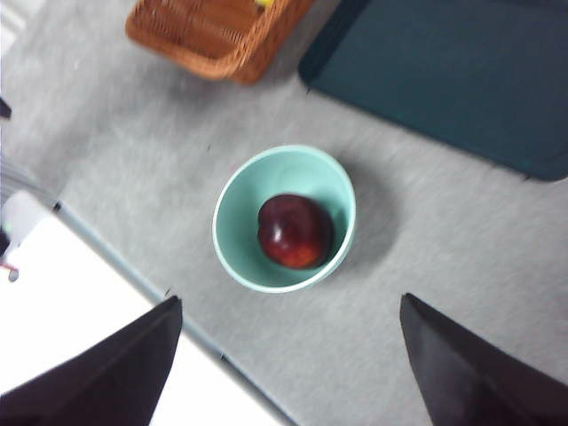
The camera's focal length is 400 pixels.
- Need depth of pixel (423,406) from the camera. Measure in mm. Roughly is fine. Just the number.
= 281
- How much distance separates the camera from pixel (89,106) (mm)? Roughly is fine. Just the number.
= 531
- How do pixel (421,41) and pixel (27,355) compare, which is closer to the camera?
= pixel (421,41)
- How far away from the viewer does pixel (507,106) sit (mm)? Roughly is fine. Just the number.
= 323
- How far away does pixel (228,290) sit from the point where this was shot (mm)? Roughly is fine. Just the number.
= 368
